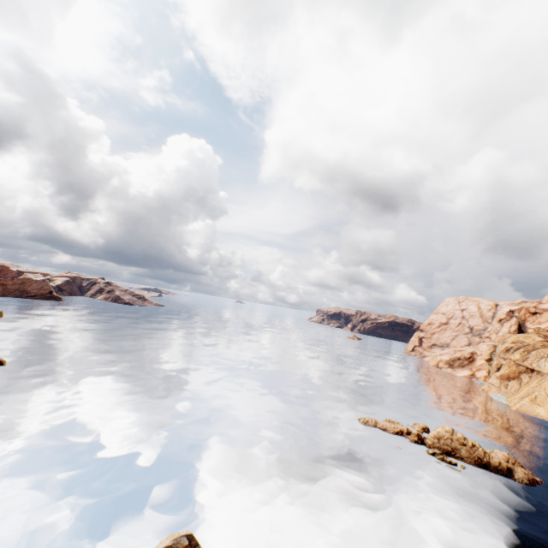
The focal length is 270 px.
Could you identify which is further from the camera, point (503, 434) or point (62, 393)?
point (503, 434)

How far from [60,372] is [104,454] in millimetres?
20939

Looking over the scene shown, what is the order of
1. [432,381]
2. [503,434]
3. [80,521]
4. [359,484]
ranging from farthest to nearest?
[432,381]
[503,434]
[359,484]
[80,521]

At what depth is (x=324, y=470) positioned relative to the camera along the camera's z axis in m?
23.7

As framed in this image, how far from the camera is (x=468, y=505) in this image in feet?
72.3

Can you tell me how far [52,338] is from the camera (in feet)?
168

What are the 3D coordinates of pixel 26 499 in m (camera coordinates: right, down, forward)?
(-14.52, 13.27, 16.11)

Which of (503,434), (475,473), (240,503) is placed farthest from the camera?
(503,434)

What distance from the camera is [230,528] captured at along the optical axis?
16.4m

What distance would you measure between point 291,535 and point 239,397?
69.6 feet

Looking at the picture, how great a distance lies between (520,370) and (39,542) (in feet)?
275

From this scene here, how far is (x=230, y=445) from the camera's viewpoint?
2520 cm

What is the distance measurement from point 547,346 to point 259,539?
262 feet

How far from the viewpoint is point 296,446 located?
88.2 feet

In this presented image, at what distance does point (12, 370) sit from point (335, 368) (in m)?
56.7

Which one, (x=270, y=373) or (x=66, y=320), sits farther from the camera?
(x=66, y=320)

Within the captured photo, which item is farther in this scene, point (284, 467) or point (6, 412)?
point (6, 412)

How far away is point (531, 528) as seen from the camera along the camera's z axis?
67.5ft

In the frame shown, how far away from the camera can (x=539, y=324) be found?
76.6 metres

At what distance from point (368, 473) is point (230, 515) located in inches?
521

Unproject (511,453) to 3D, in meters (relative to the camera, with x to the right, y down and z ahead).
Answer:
(28.86, 21.79, 33.28)

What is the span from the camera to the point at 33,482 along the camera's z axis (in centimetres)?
1744

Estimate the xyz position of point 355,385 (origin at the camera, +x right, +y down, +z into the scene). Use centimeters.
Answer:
(1563, 2136, 5238)
